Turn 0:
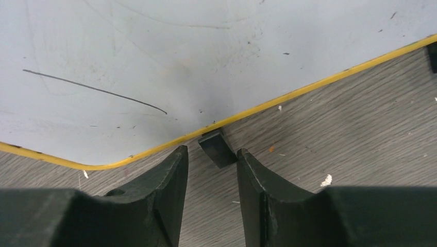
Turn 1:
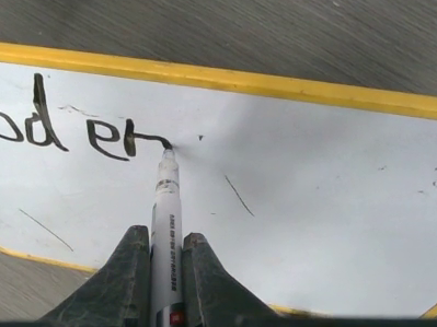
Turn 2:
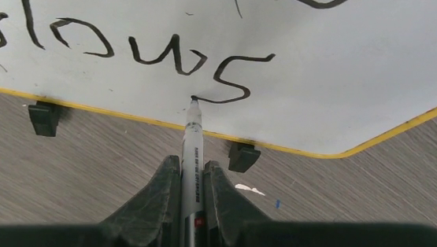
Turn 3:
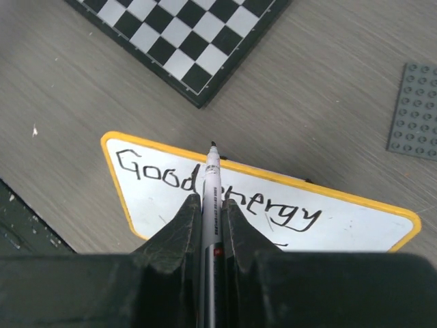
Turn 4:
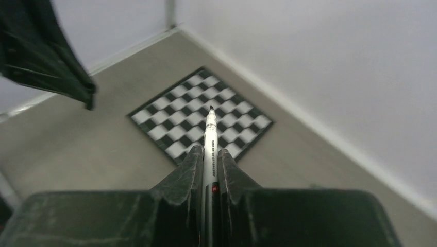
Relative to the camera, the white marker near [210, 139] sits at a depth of 0.154 metres.
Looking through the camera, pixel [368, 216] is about 0.033 metres away.
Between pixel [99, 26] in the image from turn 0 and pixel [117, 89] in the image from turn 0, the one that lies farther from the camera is pixel [117, 89] in the image from turn 0.
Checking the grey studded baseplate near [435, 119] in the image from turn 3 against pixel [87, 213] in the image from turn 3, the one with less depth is the grey studded baseplate near [435, 119] in the image from turn 3.
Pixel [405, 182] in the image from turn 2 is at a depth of 0.298 metres.
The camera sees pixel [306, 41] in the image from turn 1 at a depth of 0.330 metres.
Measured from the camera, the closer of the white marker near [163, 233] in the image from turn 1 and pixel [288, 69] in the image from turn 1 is the white marker near [163, 233] in the image from turn 1.
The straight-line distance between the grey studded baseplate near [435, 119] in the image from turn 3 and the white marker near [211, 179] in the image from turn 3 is 0.390 metres.
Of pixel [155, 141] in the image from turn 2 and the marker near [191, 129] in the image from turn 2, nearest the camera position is the marker near [191, 129] in the image from turn 2.
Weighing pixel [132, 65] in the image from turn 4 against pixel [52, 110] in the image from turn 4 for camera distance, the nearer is pixel [52, 110] in the image from turn 4.
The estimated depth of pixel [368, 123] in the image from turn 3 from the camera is 0.418 metres.
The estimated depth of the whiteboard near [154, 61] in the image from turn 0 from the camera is 0.082 metres.
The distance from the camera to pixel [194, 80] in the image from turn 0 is 0.094 metres.
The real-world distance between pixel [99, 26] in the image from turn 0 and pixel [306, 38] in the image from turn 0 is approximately 0.074 metres.
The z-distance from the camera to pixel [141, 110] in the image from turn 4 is 0.647 metres.
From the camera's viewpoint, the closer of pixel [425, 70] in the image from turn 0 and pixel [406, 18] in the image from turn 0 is pixel [406, 18] in the image from turn 0.
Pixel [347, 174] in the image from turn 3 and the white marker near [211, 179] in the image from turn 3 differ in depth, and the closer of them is the white marker near [211, 179] in the image from turn 3.
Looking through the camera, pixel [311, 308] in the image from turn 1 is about 0.307 metres away.
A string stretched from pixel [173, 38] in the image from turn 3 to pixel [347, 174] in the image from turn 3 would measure 0.325 metres.
